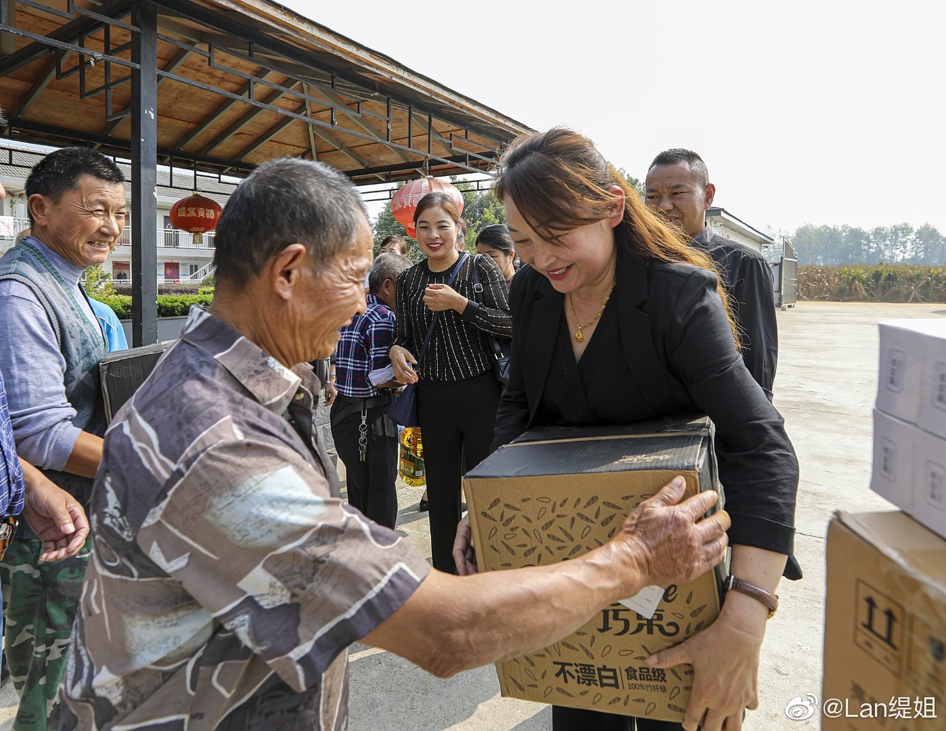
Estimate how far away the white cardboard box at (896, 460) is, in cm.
84.4
